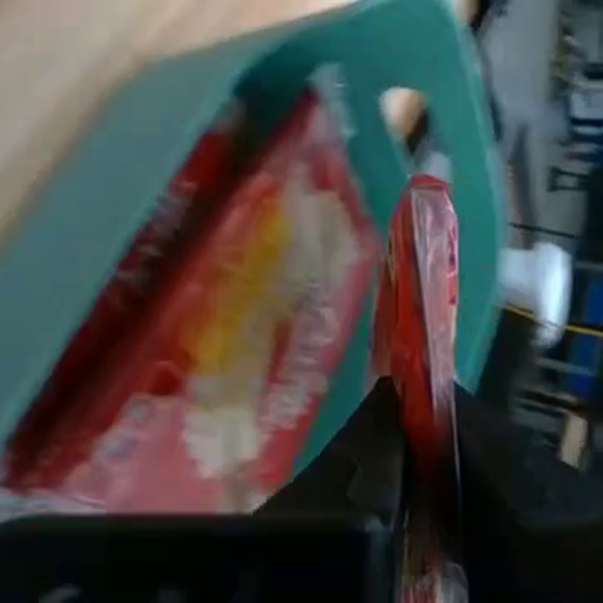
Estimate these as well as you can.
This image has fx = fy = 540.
Operator: how much do we translate the arm in the plane at right angles to the fingers to target the tub at (x=89, y=218)
Answer in inches. A rough figure will do. Positive means left and down.
Robot: [4, -1]
Operator: Estimate how much forward motion is left before the fingertips draw level with the tub at (x=89, y=218). Answer in inches. A rough figure will do.
Robot: 2
